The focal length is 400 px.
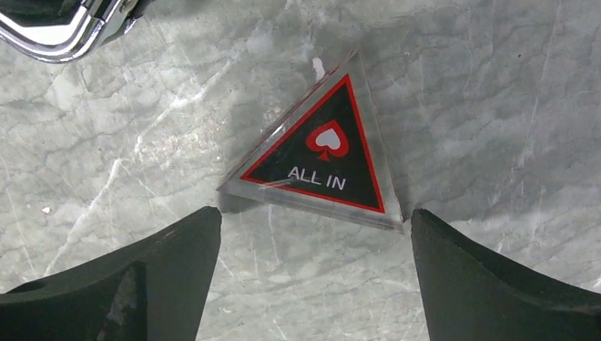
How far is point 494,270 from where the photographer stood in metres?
0.08

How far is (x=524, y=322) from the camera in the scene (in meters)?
0.06

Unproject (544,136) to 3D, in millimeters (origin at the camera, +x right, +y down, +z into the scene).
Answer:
(82, -11, 126)

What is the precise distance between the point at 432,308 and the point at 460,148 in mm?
54

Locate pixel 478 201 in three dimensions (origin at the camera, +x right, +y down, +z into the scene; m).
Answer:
(0.066, 0.012, 0.143)

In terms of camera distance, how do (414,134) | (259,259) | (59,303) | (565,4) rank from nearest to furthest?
1. (59,303)
2. (565,4)
3. (414,134)
4. (259,259)

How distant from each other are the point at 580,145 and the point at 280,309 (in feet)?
0.47

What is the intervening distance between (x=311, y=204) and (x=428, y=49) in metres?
0.07

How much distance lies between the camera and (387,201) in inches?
5.79

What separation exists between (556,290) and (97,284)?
87mm

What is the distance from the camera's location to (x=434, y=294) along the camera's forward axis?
0.366ft

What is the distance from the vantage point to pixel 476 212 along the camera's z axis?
14.6 cm

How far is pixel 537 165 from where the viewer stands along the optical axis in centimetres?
13.2

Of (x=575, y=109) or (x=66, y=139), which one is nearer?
(x=575, y=109)

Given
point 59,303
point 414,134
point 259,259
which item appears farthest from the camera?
point 259,259

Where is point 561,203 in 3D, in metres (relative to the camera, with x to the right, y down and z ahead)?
(0.096, 0.012, 0.139)

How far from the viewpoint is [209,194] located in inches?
6.15

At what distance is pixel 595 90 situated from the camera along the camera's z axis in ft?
0.38

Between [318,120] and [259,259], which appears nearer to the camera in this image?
[318,120]

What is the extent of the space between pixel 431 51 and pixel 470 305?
7.3cm

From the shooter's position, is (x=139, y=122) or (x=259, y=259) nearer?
(x=139, y=122)

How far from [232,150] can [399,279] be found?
0.294 ft

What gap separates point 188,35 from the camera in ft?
0.41
